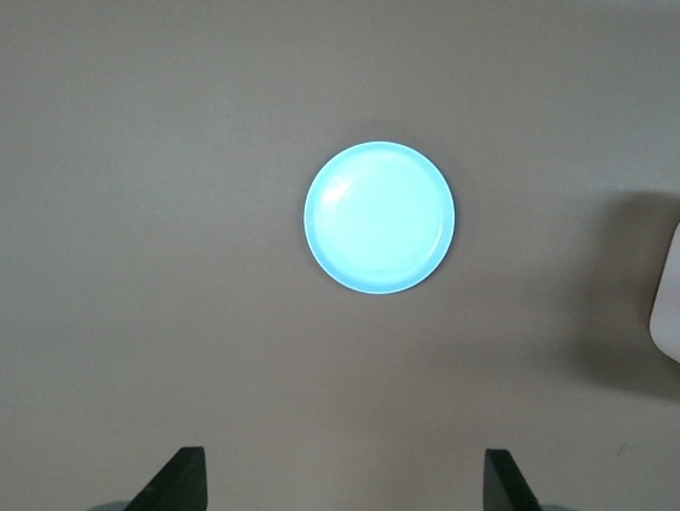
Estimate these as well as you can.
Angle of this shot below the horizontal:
82 deg
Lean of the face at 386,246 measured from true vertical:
89 deg
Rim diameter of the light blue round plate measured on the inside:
169 mm
